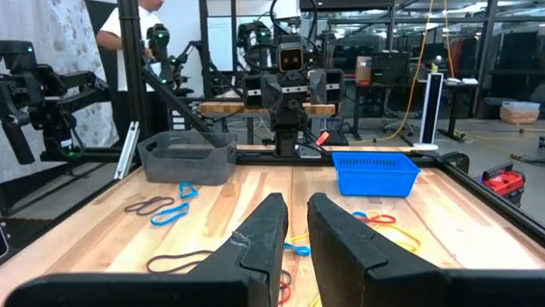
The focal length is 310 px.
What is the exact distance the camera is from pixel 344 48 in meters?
4.139

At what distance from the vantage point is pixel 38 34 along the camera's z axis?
279.9cm

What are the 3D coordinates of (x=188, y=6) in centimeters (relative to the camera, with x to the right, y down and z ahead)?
(-66.4, -116.2, 246.0)

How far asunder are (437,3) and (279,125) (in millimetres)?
4471

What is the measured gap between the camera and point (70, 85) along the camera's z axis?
2.772 feet

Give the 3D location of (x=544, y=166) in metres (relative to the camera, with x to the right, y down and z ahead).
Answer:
(2.792, 0.129, 3.186)

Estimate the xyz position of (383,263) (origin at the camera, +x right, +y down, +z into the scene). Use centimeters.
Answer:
(2.2, 2.2, 6.1)

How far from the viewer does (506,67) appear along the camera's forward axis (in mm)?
4560

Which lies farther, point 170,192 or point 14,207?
point 14,207

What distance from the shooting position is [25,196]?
270.3 centimetres

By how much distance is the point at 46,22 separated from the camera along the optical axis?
2931 mm

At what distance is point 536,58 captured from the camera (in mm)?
4434

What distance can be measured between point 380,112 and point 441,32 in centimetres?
146.7

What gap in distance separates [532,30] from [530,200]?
10.871ft

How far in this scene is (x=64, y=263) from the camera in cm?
39.9

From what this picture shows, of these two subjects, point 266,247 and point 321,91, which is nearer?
point 266,247

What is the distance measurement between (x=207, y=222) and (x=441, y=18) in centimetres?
477.1

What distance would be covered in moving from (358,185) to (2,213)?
2907 millimetres

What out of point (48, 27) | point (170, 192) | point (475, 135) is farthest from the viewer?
point (475, 135)

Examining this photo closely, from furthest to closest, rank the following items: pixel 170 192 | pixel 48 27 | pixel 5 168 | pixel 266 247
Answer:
pixel 48 27, pixel 5 168, pixel 170 192, pixel 266 247

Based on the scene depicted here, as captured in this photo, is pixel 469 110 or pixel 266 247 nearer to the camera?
pixel 266 247

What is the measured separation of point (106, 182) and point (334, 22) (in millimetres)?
4024

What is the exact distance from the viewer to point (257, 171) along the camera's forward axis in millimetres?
738
